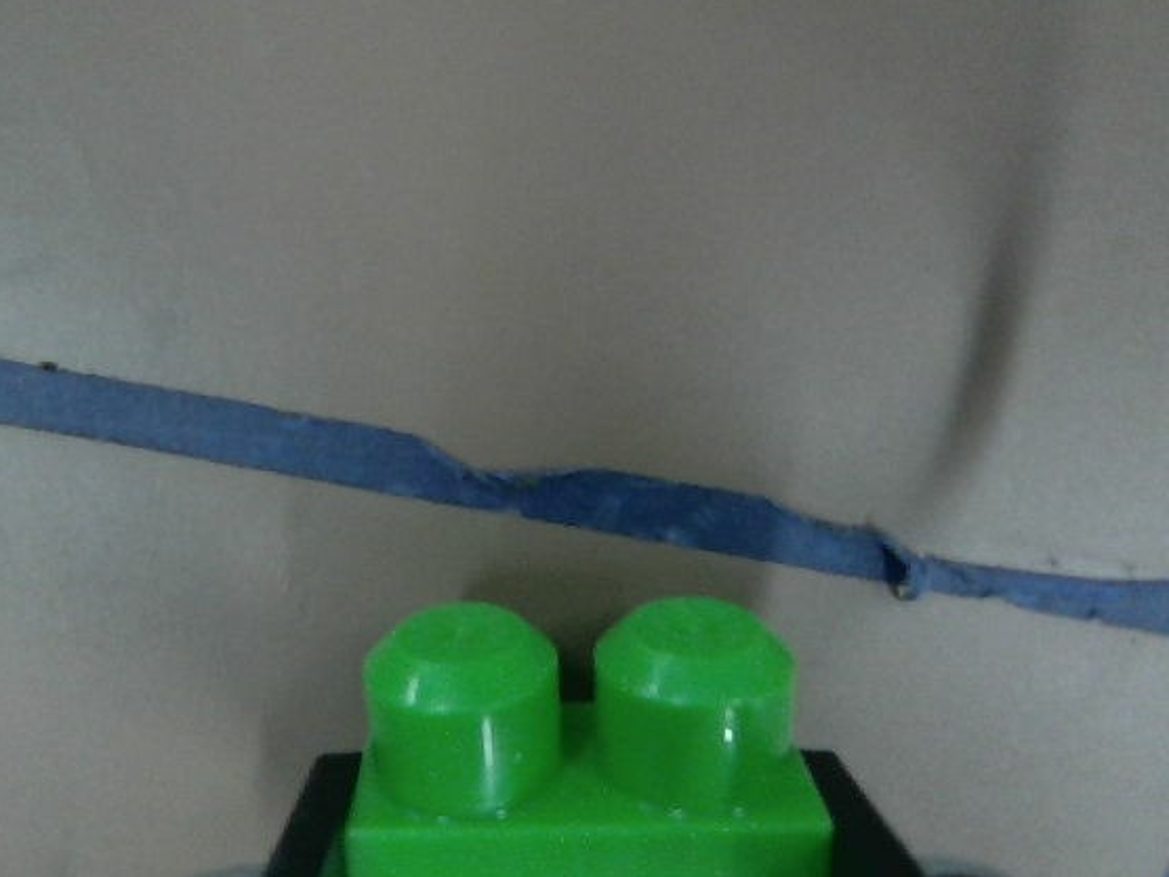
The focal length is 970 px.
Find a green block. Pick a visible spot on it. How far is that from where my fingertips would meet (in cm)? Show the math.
Where the fingertips would meet: at (574, 804), depth ≈ 16.0 cm
Green block: at (652, 814), depth ≈ 12.2 cm
Ahead = object depth - fingertip depth = 12.2 - 16.0 = -3.8 cm
Right of the fingertips ≈ 0.7 cm
Down from the fingertips ≈ -1.3 cm
Total distance = sqrt(ahead^2 + right^2 + down^2) = sqrt((-3.8)^2 + 0.7^2 + (-1.3)^2) = 4.1 cm
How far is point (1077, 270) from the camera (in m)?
0.134
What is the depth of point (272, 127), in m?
0.135
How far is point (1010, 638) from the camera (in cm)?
15.0
